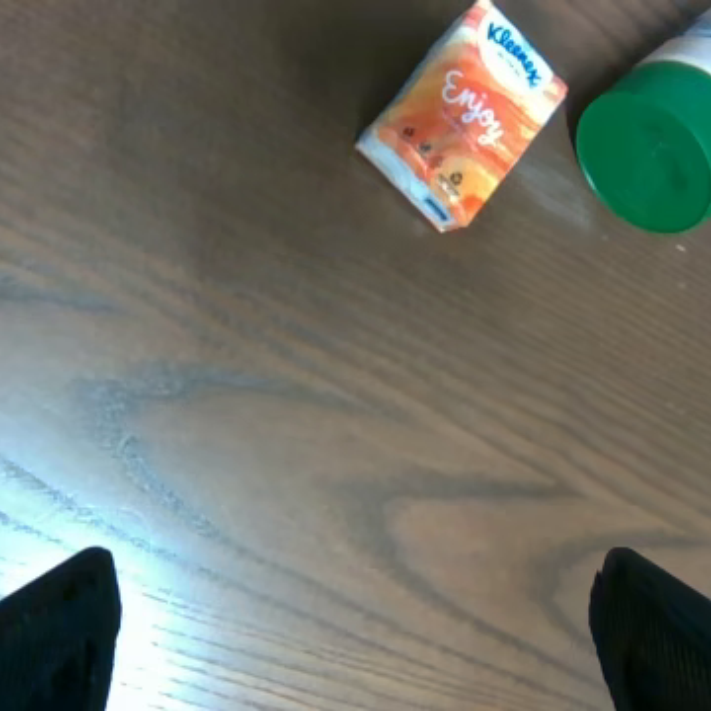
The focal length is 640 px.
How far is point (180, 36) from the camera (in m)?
0.236
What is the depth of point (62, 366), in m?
0.231
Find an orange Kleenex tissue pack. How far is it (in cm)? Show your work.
Pixel: (447, 141)
Edge pixels: (405, 192), (527, 41)
Apparent size = √((527 − 405)² + (192 − 41)²) = 194 px
Real size ≈ 7.5 cm
Depth = focal length × real size ÷ apparent size = 640 × 7.5 ÷ 194 = 24.7 cm
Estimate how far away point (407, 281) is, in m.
0.268
